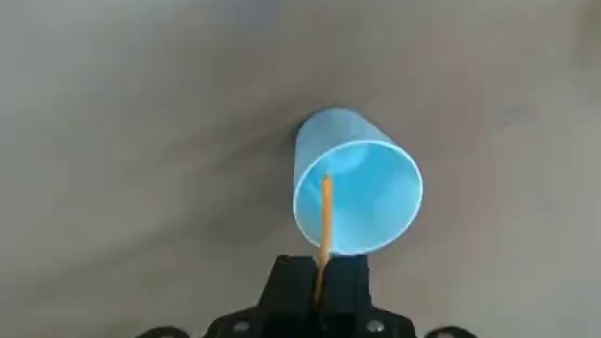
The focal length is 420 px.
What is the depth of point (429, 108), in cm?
32.1
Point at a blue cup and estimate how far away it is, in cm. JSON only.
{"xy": [378, 180], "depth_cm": 29.5}
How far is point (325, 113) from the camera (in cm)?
29.4
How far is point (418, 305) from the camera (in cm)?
40.7
